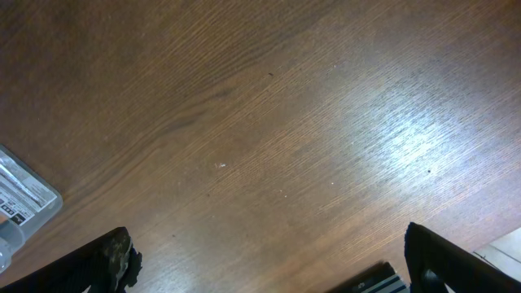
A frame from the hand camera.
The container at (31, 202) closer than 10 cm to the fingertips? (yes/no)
no
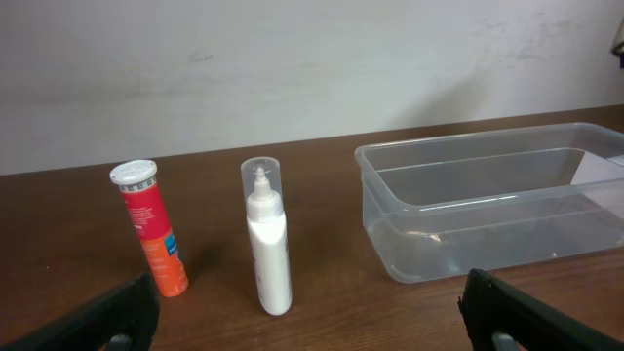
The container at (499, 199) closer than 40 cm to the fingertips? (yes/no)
yes
